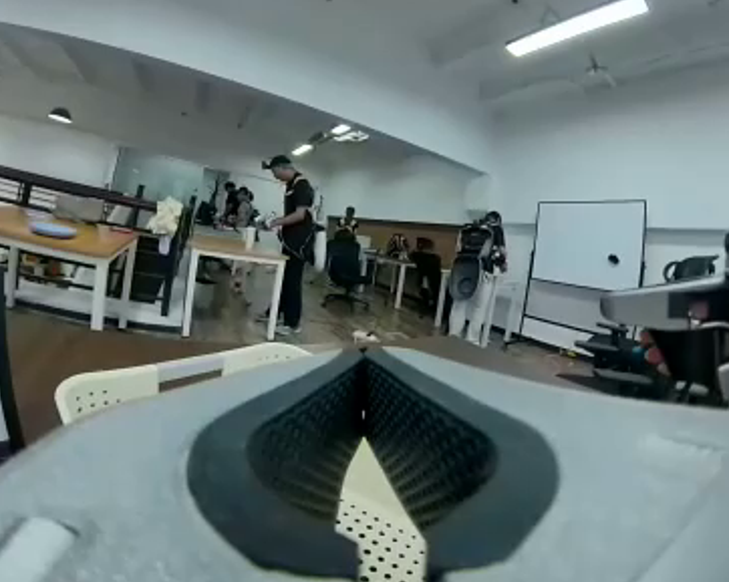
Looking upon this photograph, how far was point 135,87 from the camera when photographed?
10.914ft

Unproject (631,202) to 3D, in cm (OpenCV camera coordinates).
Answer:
(267.9, -70.4, 239.0)

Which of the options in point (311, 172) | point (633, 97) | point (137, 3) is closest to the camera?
point (137, 3)

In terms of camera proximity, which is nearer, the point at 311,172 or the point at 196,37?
the point at 196,37

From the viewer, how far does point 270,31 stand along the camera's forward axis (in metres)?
1.995

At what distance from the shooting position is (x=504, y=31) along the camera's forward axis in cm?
214.2

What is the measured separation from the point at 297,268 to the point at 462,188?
2.757 m

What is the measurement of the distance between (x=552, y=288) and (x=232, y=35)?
4.192 metres

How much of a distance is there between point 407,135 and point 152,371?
128.89 inches

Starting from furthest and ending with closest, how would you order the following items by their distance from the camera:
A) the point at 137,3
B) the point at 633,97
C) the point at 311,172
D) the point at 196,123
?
the point at 311,172
the point at 196,123
the point at 633,97
the point at 137,3

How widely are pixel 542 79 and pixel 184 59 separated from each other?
148.78 inches

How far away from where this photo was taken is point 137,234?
6.296 ft

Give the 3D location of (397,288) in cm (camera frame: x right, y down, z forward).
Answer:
(52.4, -2.2, 491.1)

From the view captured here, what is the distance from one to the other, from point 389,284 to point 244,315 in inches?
124.33

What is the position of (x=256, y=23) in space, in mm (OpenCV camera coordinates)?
(-995, -2289, 1913)

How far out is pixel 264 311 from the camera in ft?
11.080

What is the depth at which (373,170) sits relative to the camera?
5576 mm

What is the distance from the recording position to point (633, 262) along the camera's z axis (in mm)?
2453

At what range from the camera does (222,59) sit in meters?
1.897

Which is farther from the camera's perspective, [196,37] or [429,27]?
[429,27]

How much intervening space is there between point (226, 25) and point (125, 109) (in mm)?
2970

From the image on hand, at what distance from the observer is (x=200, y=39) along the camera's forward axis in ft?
5.749

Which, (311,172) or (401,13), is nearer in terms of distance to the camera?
(401,13)
